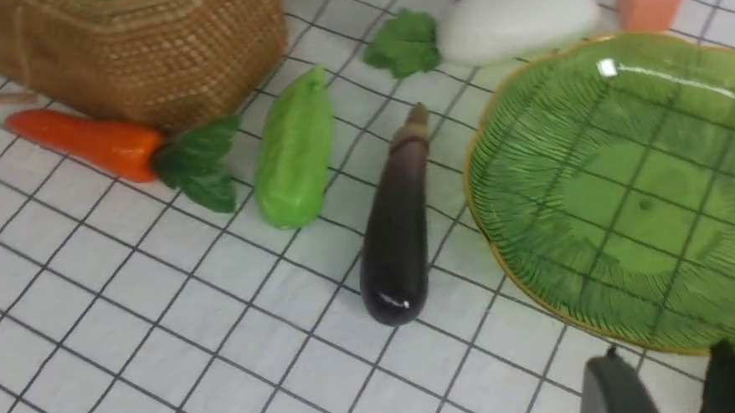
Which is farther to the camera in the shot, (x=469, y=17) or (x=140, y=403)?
(x=469, y=17)

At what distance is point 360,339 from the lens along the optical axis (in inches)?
19.17

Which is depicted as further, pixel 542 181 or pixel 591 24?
pixel 591 24

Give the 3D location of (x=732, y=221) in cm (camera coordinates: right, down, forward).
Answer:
(24.7, 1.0, 51.4)

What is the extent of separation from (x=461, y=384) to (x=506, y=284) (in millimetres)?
75

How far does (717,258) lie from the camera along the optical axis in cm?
50.0

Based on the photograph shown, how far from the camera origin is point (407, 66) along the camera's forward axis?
59.1cm

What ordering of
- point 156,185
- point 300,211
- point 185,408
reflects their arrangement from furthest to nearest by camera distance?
point 156,185
point 300,211
point 185,408

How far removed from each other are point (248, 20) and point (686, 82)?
32.0 centimetres

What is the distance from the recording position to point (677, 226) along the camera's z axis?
1.691ft

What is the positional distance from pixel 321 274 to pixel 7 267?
223 millimetres

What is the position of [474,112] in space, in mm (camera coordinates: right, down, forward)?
(81, -72, 581)

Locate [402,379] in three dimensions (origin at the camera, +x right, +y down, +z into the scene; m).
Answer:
(0.022, 0.108, 0.470)

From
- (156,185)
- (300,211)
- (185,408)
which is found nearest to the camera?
(185,408)

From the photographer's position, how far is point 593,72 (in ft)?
1.838

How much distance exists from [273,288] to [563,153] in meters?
0.231

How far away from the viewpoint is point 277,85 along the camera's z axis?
2.000 ft

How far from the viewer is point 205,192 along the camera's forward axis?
1.772ft

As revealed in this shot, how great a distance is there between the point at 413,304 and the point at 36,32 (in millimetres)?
328

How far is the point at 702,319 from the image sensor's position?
47.3 cm

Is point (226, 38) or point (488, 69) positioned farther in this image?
point (488, 69)

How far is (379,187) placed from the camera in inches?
20.26

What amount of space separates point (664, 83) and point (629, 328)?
19.3cm
